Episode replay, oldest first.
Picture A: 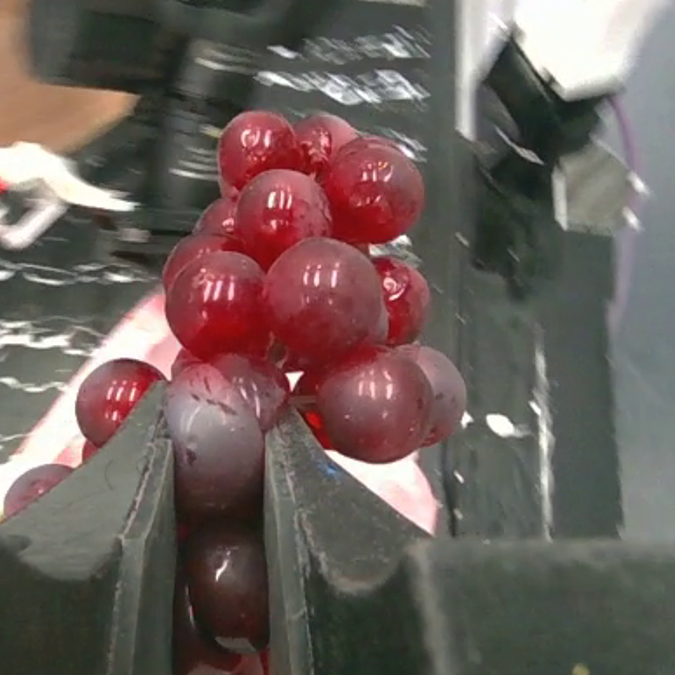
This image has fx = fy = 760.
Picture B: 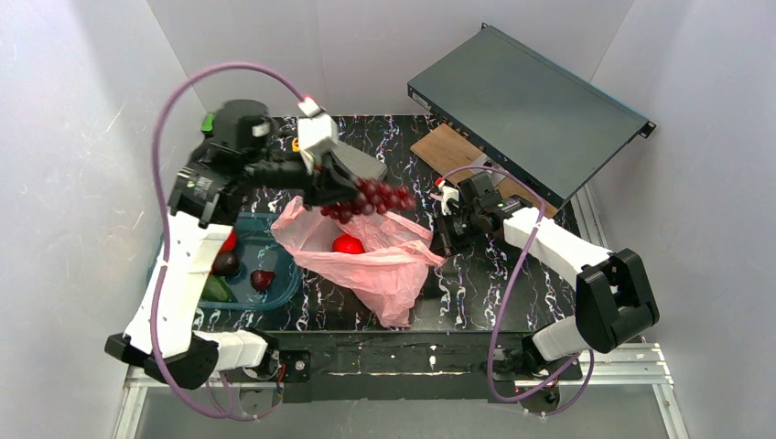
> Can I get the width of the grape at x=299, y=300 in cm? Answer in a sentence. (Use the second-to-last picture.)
The grape at x=299, y=300 is approximately 2.2cm in width.
